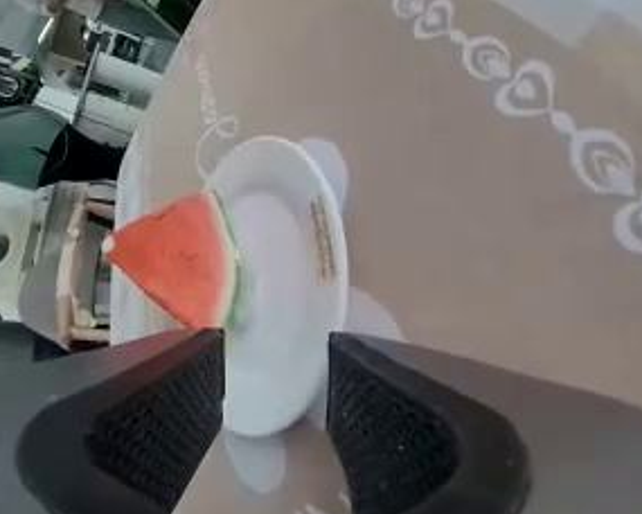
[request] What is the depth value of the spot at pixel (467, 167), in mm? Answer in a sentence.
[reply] The spot at pixel (467, 167) has a depth from the camera of 103 mm.
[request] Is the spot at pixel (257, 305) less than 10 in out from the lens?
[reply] Yep.
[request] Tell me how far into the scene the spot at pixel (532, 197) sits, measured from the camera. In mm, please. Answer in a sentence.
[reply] Relative to the camera, the spot at pixel (532, 197) sits at a depth of 89 mm.
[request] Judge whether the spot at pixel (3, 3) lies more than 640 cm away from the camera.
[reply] Nope.
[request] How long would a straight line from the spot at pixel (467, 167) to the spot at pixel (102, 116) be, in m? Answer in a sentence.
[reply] The segment joining the spot at pixel (467, 167) and the spot at pixel (102, 116) has a length of 2.757 m.
